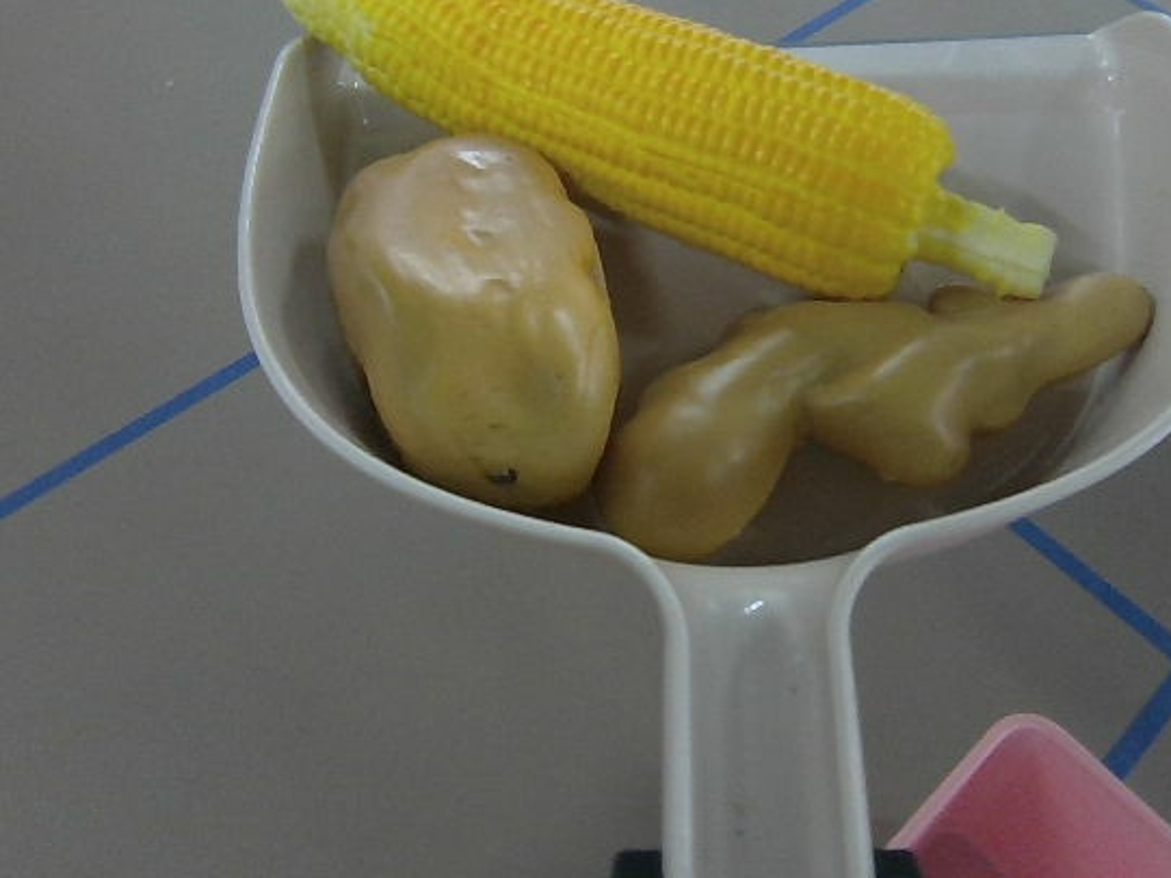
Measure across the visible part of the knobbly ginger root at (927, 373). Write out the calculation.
Physical span: about 12.3 cm
Opposite edges: (598, 477), (1151, 303)
Span in the image = sqrt((1151 - 598)^2 + (477 - 303)^2) = 580 px
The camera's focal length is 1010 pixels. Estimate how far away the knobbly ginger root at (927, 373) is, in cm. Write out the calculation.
Depth = focal length * physical span / span in the image = 1010 * 12.3 / 580 = 21.4 cm
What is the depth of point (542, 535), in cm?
15.4
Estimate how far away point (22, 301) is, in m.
0.50
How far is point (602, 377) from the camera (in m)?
0.19
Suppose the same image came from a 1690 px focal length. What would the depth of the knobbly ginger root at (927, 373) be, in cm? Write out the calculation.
Depth = focal length * physical span / span in the image = 1690 * 12.3 / 580 = 35.8 cm
